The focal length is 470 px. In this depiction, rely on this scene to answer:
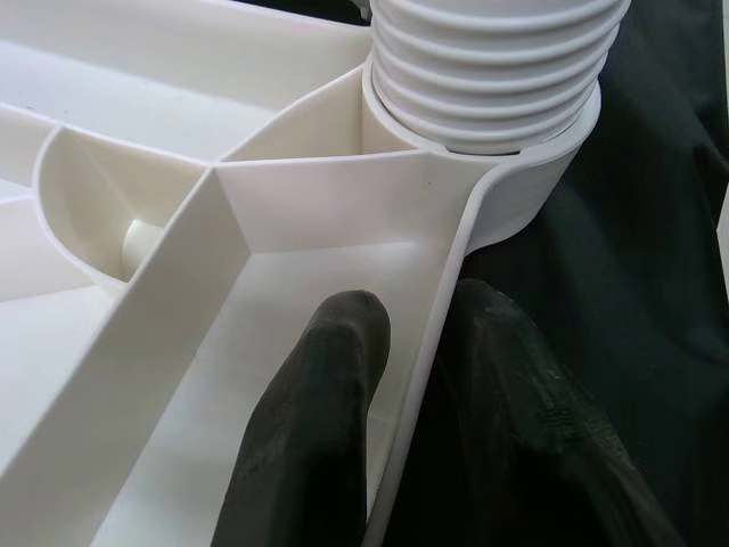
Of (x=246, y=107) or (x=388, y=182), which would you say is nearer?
(x=388, y=182)

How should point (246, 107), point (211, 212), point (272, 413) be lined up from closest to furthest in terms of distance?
1. point (272, 413)
2. point (211, 212)
3. point (246, 107)

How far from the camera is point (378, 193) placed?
0.116 metres

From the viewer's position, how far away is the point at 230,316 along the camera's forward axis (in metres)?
0.133

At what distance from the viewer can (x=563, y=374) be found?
0.065m

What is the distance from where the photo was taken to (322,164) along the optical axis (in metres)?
0.111

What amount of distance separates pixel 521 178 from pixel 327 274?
0.060m

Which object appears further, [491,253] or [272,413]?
[491,253]

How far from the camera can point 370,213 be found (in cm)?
12.5

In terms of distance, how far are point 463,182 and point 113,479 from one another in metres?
0.104

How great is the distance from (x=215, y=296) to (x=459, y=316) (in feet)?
0.248

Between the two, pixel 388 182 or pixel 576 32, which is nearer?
pixel 576 32

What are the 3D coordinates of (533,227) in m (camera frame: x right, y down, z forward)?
(0.049, -0.013, 0.135)

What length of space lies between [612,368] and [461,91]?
0.076 m

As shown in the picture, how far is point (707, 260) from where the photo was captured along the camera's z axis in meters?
0.126

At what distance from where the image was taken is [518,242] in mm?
134

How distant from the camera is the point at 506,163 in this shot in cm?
9.8

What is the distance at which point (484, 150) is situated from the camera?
0.101 meters

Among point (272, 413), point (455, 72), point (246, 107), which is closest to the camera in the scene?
point (272, 413)

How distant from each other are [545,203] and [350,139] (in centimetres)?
6.0

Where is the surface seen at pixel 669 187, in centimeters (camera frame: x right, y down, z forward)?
(9.1, -2.5, 13.9)

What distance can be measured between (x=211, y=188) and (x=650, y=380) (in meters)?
0.119

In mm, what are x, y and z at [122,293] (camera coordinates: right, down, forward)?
(-52, 5, 99)
